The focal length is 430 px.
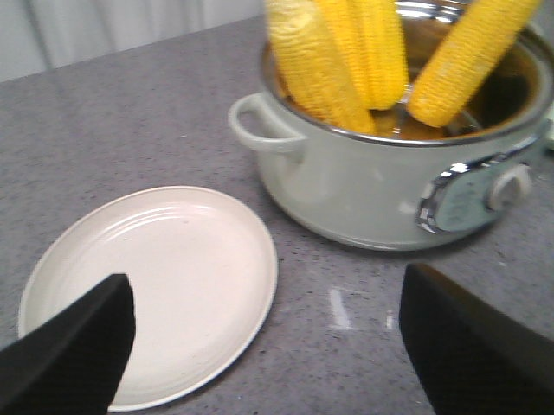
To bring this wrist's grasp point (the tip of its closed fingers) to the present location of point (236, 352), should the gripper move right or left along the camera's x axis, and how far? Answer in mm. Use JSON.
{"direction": "left", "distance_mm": 22}

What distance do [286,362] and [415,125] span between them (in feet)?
0.84

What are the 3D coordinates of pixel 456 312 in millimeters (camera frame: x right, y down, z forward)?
(39, 26, 90)

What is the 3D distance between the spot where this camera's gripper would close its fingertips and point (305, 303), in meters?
0.24

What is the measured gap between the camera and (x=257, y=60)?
0.64 meters

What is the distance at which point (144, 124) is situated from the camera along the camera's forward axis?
1.772 feet

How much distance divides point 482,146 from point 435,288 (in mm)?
216

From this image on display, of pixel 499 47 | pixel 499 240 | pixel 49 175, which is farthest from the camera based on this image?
pixel 49 175

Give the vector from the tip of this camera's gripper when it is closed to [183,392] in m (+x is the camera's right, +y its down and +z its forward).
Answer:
(-0.055, 0.102, 0.162)

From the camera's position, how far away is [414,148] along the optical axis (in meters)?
0.28

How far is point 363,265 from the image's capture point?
0.38 meters

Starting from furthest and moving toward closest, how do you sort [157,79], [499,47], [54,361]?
[157,79] → [499,47] → [54,361]

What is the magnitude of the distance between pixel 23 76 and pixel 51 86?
61mm

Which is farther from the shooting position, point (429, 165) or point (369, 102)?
point (369, 102)

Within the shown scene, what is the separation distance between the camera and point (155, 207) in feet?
1.35

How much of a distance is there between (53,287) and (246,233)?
163mm

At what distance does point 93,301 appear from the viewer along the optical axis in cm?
9.8

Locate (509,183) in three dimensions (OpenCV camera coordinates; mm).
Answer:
(168, -4, 302)

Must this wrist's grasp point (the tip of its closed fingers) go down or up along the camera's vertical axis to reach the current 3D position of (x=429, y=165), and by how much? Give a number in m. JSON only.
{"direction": "up", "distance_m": 0.046}

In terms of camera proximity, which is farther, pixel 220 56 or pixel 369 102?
pixel 220 56

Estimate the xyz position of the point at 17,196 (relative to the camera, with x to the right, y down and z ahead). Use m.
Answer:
(-0.265, 0.008, 0.458)

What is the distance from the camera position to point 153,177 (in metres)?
0.47

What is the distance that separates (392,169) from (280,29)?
12.2cm

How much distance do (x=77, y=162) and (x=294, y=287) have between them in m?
0.30

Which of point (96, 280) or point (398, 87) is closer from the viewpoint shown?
point (96, 280)

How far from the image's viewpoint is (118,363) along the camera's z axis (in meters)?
0.10

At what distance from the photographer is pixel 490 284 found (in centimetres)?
35.7
